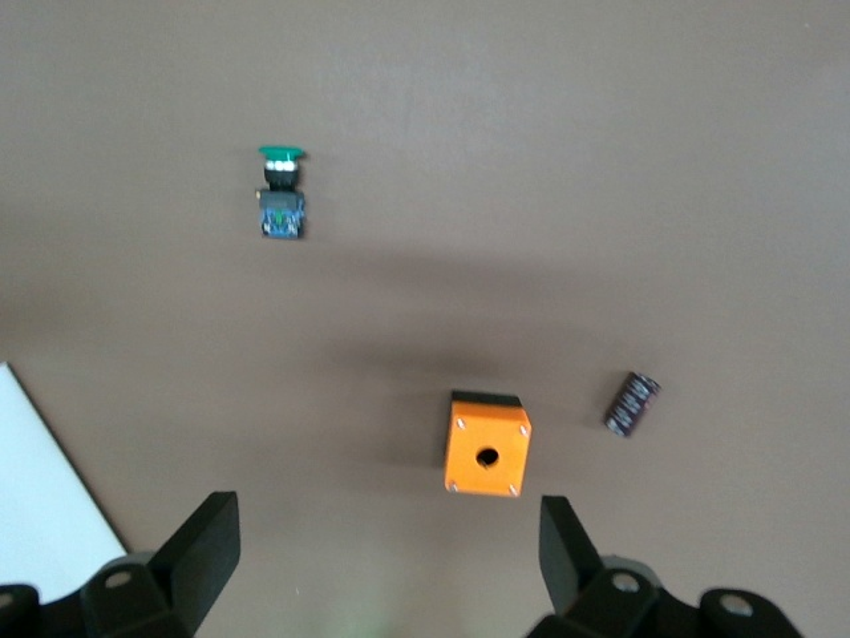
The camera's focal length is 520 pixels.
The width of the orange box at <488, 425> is 75 mm.
